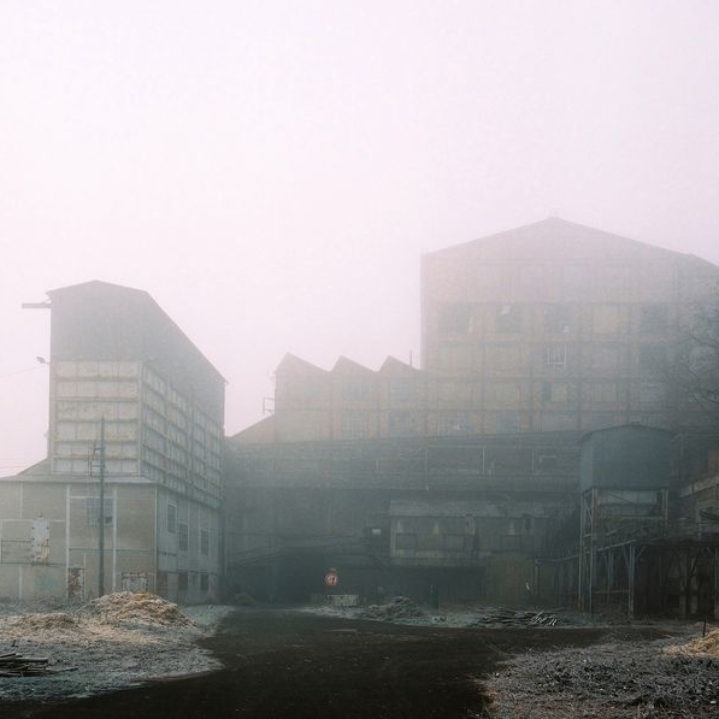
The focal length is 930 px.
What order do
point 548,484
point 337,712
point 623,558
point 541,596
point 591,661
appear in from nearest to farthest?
point 337,712, point 591,661, point 623,558, point 541,596, point 548,484

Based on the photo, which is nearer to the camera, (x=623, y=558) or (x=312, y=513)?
(x=623, y=558)

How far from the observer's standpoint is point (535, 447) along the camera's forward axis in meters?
59.9

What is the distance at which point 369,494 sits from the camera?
59.0 meters

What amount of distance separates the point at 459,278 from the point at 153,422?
2667 cm

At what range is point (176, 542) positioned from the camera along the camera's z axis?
44.6 meters

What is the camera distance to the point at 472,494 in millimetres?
55096

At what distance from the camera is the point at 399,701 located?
1242 centimetres

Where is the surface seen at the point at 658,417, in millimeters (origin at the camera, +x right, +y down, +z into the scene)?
(19539, 3792, 60658)

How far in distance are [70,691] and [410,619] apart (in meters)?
24.4

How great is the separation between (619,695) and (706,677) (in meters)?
1.55

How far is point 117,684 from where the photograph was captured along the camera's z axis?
1380cm

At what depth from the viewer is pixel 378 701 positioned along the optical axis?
40.7 feet

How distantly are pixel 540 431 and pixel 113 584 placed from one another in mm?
30808

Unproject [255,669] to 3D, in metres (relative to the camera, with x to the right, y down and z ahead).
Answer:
(-1.84, 5.49, 16.38)

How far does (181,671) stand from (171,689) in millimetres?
2715

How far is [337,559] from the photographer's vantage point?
5333cm

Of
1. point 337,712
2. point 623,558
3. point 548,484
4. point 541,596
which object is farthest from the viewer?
point 548,484

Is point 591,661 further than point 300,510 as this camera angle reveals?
No

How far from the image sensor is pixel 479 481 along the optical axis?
5823 centimetres

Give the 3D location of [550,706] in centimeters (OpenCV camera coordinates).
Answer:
(246, 447, 1188)

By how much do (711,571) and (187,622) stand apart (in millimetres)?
17454

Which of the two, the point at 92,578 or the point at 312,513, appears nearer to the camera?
the point at 92,578
